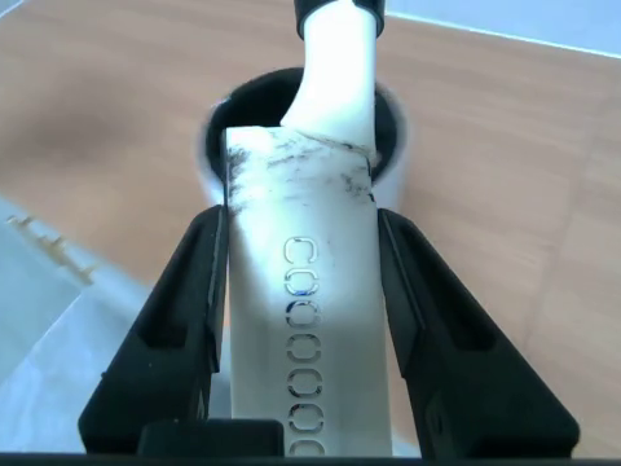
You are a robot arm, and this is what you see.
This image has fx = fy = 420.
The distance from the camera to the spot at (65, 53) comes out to 0.832 meters.
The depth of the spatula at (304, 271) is 0.118 meters.
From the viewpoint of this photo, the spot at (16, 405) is 1.136 meters away.
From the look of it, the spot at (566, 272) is 0.460 meters from the camera.
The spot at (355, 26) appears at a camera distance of 0.143 meters.
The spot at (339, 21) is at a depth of 0.142 meters.
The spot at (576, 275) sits 0.458 meters from the camera.
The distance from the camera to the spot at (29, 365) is 1.198 meters.
